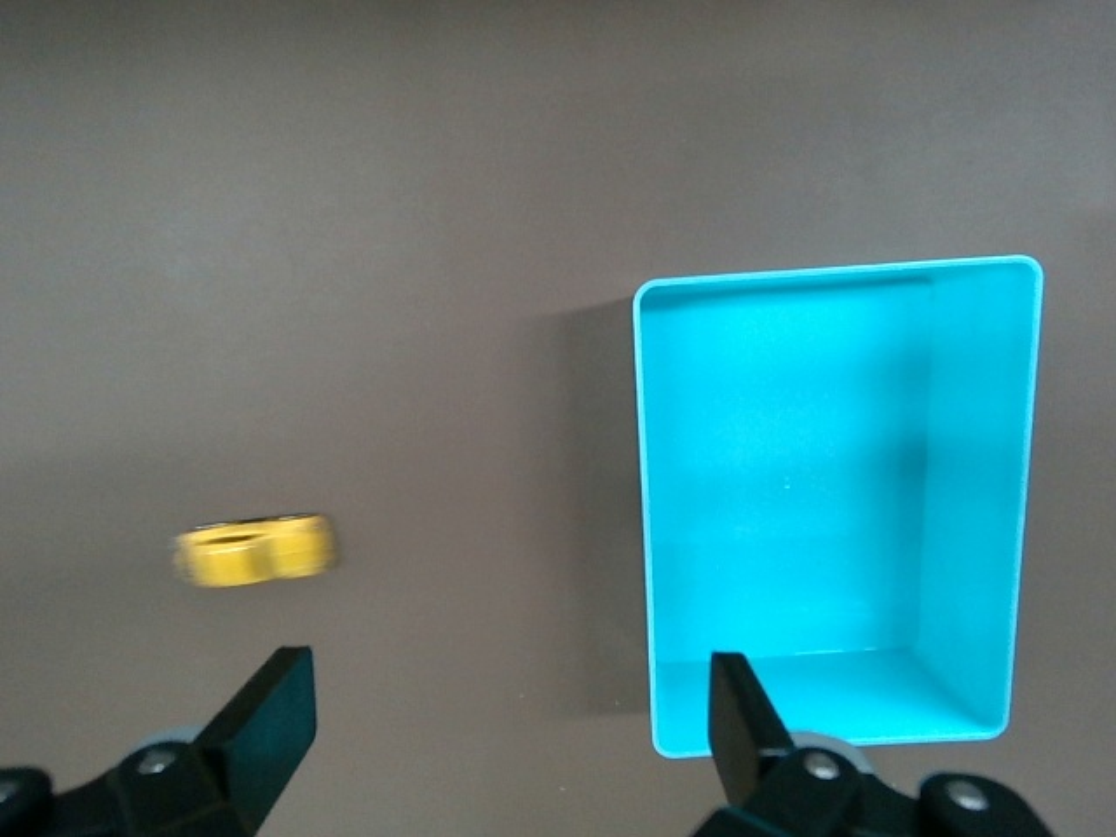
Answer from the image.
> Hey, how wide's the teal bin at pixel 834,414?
About 25.1 centimetres, judging by the image.
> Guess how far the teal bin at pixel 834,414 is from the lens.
Roughly 50.8 centimetres from the viewpoint.
